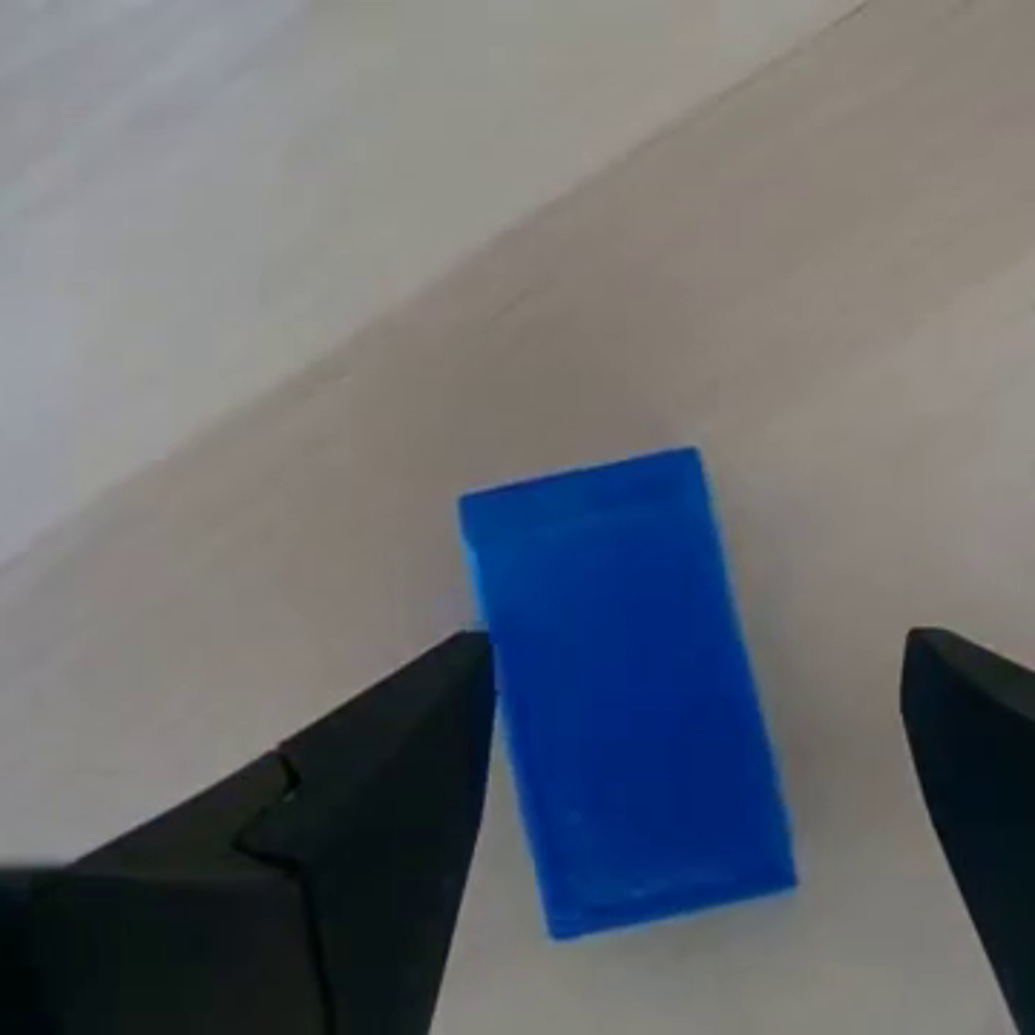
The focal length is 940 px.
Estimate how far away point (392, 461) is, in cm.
14.8
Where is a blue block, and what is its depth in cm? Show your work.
Pixel: (636, 737)
Opposite edges: (579, 473), (676, 914)
Size in pixels = √((676 - 579)² + (914 - 473)²) = 452 px
Physical size ≈ 6.2 cm
Distance = focal length × physical size / size in pixels = 940 × 6.2 / 452 = 12.9 cm
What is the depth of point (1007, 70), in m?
0.147
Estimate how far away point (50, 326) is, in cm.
15.2
